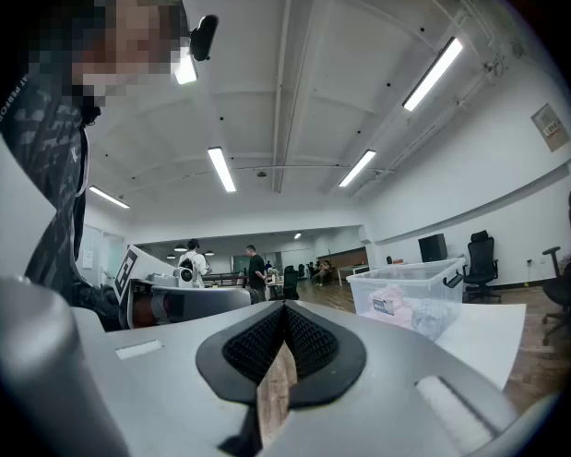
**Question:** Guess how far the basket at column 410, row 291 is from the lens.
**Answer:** Approximately 0.42 m.

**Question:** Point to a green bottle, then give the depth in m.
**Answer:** Can't see any green bottle.

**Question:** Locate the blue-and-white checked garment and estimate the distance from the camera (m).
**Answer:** Not in view.

